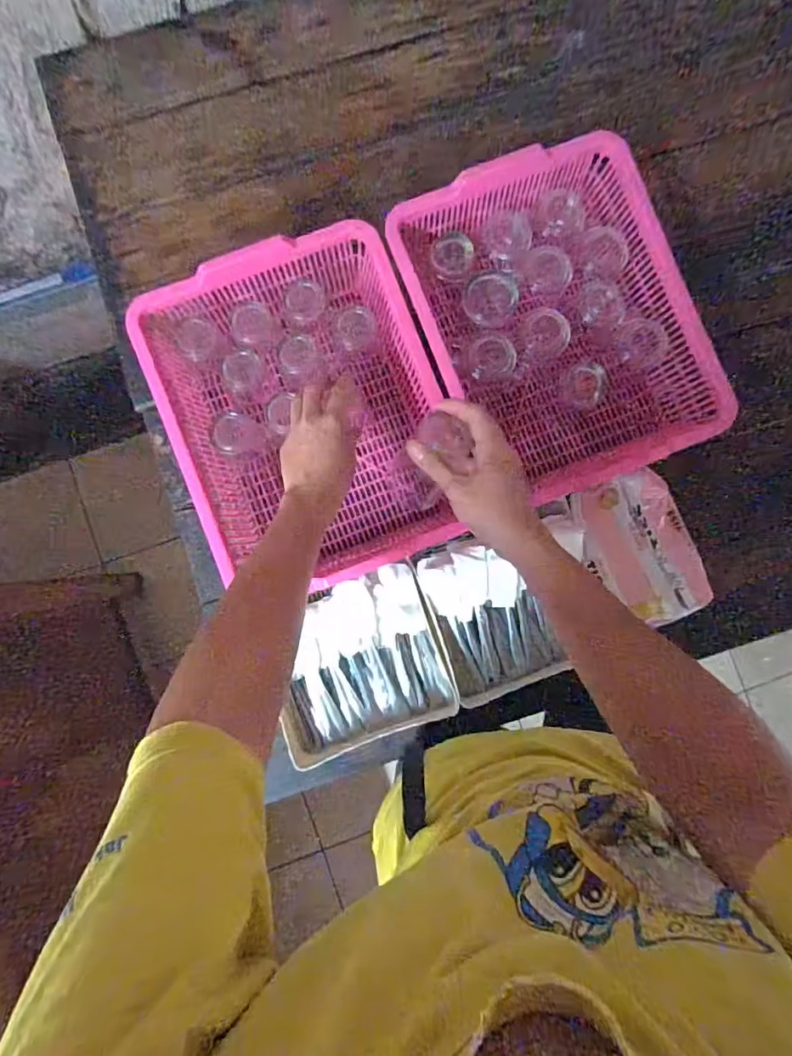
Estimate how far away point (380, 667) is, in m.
0.63
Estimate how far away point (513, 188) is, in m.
0.60
